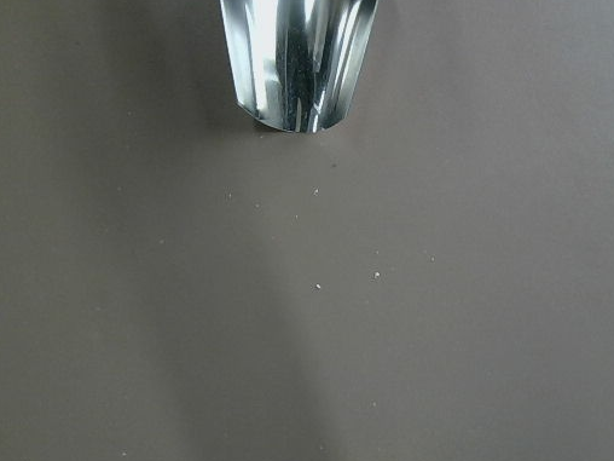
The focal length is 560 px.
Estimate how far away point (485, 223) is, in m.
0.366
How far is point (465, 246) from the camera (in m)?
0.367
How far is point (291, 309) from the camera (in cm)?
36.8
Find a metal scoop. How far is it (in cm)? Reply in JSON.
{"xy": [301, 15], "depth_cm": 33.4}
